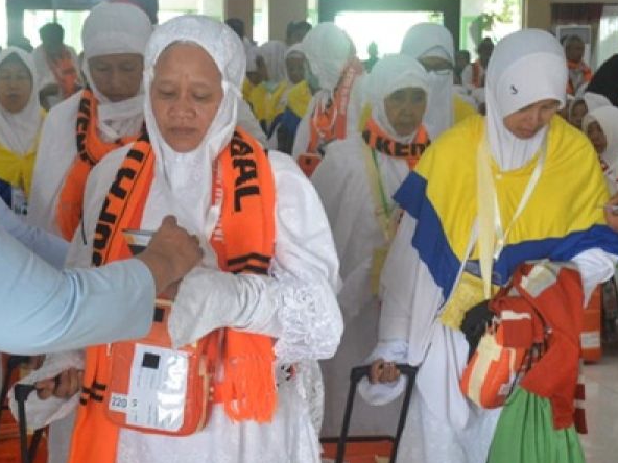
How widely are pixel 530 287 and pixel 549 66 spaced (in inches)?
21.2

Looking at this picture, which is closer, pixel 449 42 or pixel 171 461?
pixel 171 461

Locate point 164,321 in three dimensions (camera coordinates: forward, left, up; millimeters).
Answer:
(2334, 276, -172)

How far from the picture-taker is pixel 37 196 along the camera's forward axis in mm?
4003

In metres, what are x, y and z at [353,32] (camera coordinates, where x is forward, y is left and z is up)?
(17.71, -0.63, 2.84)

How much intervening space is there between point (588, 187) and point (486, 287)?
36cm

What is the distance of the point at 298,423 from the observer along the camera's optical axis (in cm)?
254

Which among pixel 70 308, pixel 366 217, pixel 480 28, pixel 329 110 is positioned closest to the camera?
pixel 70 308

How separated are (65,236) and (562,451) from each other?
4.72 feet

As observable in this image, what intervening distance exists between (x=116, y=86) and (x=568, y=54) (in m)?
9.59

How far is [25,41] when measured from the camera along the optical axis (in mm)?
12859

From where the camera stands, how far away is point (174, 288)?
7.37ft

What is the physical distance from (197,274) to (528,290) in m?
1.00

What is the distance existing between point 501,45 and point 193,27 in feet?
3.13

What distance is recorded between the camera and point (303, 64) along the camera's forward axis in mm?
9468

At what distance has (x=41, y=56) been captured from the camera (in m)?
8.46

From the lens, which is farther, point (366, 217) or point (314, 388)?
point (366, 217)

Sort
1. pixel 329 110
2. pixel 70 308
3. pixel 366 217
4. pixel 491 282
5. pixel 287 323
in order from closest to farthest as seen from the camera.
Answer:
pixel 70 308 < pixel 287 323 < pixel 491 282 < pixel 366 217 < pixel 329 110

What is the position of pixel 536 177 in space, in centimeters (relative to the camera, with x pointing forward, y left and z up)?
(304, -56, 13)

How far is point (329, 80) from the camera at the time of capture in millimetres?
7868

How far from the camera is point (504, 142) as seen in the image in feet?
10.1

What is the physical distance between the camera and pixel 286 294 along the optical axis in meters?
2.44
